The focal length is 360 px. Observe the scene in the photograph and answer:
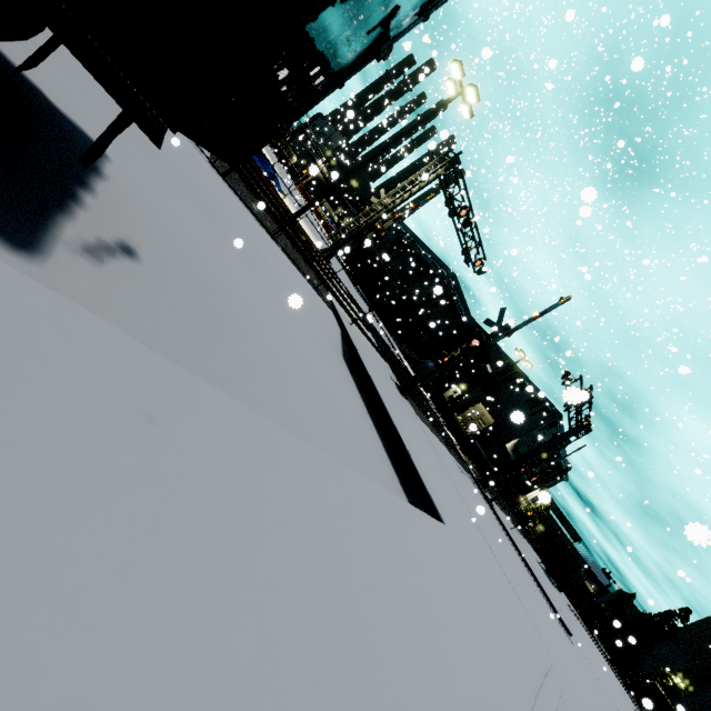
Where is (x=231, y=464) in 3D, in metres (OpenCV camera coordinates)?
(-0.74, 0.65, 2.11)

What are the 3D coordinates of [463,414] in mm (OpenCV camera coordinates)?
(11026, 6050, 36188)

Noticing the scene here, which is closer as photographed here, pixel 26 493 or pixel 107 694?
pixel 107 694

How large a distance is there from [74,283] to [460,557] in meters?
6.67

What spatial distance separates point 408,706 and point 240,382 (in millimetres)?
2954

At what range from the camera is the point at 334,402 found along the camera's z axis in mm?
6688

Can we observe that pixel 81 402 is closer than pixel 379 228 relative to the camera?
Yes

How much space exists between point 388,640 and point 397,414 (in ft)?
23.2

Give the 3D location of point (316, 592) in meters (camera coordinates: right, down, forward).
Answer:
(-0.23, 1.40, 2.10)

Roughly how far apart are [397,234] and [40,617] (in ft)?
177

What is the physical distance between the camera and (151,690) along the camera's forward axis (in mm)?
1113

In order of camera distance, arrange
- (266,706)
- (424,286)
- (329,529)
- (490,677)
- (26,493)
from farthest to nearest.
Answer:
(424,286) → (490,677) → (329,529) → (266,706) → (26,493)

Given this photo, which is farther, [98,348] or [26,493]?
[98,348]

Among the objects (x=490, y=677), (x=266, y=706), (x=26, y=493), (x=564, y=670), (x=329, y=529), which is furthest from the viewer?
(x=564, y=670)

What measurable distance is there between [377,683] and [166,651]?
1507mm

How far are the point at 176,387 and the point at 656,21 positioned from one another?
1446cm

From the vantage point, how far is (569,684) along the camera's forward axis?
10508mm

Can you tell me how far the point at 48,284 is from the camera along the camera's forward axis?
230 centimetres

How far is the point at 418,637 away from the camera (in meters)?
2.95

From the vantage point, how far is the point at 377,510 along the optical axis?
3.82 metres

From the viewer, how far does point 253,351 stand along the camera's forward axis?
4.65 metres

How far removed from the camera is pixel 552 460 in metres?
72.6

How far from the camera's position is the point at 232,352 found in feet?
13.5
